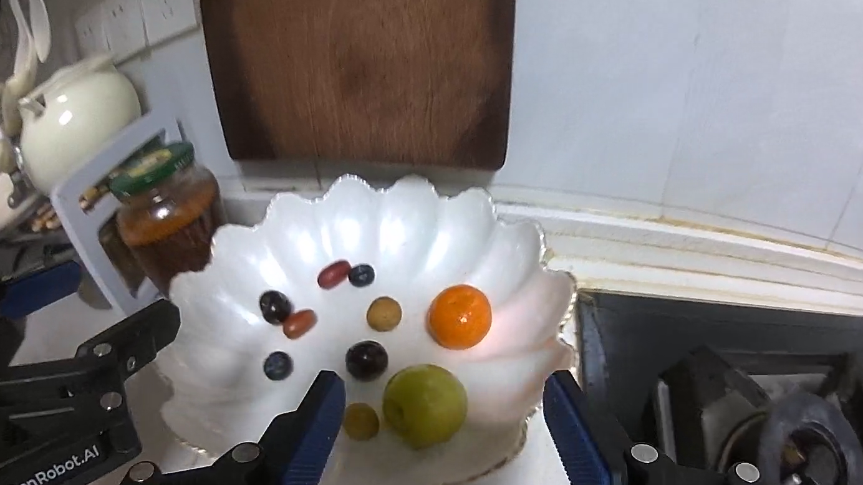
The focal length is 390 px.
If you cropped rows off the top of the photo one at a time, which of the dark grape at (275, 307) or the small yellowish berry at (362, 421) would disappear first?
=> The dark grape
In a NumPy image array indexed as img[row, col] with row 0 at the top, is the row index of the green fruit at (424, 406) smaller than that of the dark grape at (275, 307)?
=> No
